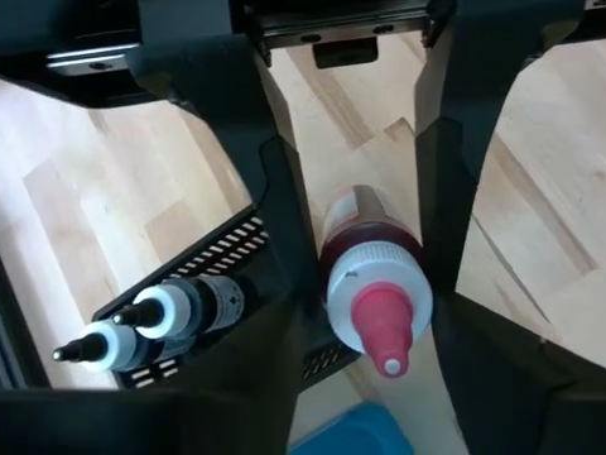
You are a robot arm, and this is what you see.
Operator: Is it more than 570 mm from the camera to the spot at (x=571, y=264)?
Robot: no
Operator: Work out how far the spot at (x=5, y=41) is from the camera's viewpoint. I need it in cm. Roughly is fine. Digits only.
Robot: 9
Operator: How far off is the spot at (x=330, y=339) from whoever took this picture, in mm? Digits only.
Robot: 274
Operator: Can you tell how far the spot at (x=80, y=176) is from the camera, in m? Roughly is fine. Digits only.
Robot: 0.37
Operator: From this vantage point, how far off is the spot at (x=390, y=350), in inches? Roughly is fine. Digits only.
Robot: 3
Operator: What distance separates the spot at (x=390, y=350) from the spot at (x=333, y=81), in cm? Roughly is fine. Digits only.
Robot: 26
